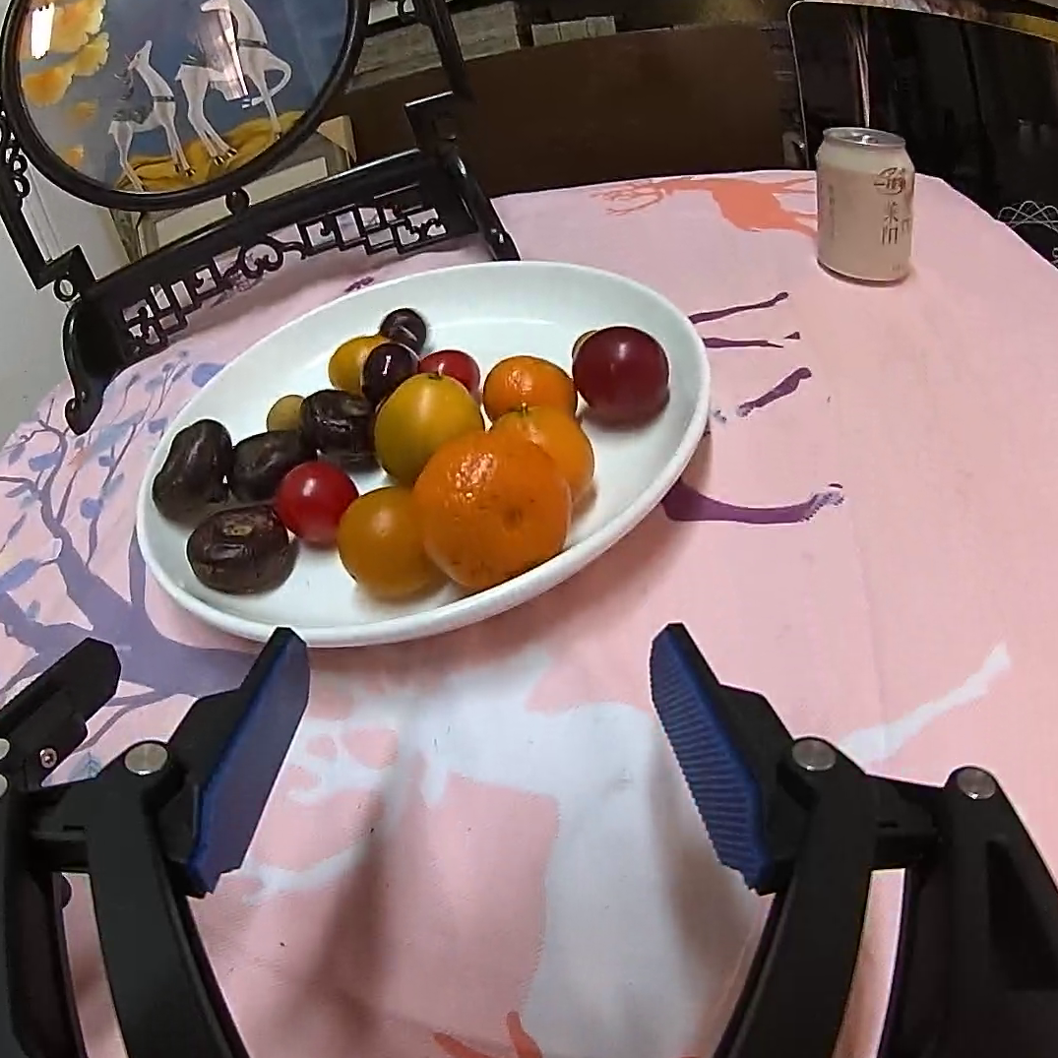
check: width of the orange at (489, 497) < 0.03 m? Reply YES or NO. NO.
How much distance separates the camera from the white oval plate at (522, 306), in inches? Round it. 13 in.
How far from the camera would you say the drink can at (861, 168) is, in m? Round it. 0.26 m.
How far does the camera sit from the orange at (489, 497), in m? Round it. 0.16 m.
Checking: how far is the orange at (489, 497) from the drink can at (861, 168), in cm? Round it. 30 cm.
